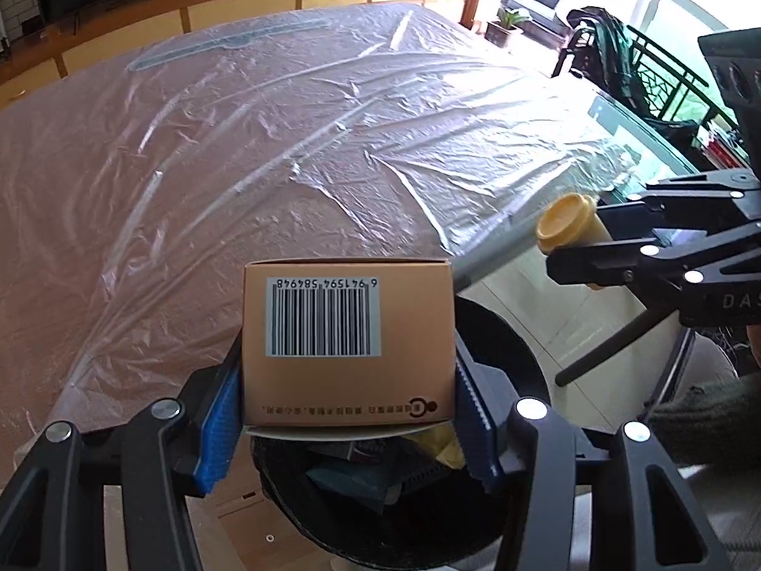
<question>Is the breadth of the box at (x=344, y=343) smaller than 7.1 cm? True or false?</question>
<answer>True.</answer>
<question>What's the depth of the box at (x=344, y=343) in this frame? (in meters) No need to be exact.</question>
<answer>Approximately 0.08 m.</answer>
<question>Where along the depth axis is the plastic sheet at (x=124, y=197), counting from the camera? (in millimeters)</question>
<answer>Approximately 235 mm.</answer>
